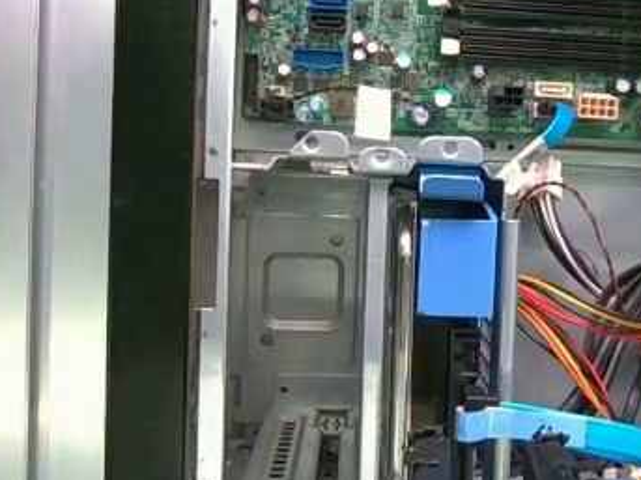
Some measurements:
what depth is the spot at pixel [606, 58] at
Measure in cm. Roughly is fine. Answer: 32
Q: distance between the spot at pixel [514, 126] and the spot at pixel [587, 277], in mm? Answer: 77
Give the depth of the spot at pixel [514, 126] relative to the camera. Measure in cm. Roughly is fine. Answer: 33
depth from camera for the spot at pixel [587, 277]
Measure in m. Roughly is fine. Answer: 0.32
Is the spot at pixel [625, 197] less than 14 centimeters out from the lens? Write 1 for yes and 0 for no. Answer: 0
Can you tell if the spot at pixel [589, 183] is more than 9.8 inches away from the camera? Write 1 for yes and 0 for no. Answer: 1
